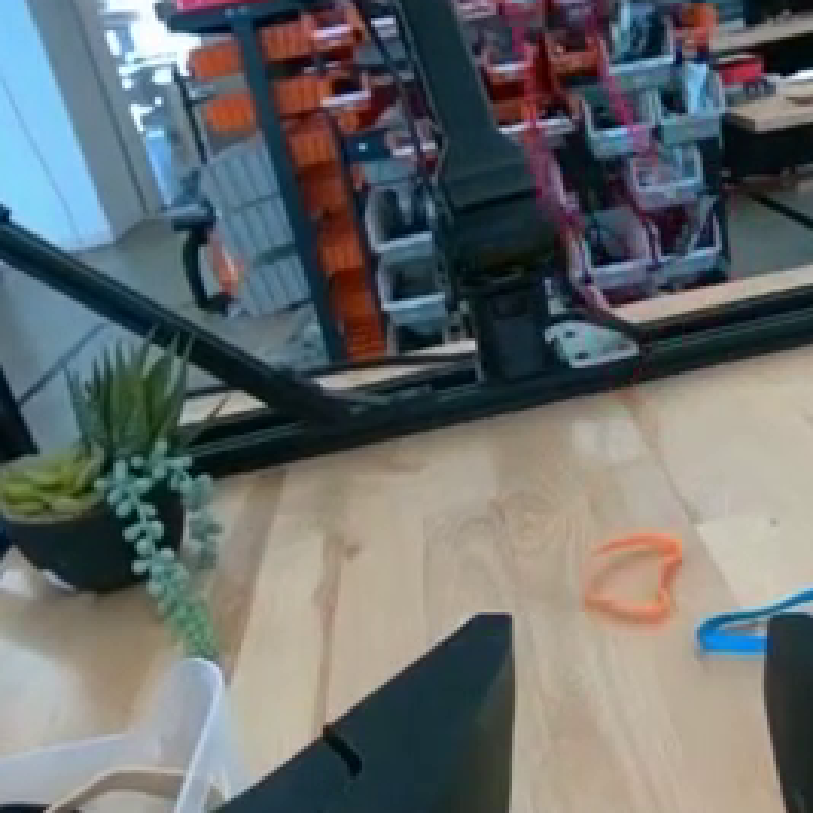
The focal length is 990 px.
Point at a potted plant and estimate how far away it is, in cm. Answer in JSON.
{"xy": [98, 503], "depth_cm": 52.1}
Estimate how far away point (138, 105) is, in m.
4.857
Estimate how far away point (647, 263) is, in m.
2.204
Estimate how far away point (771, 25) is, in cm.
339.4
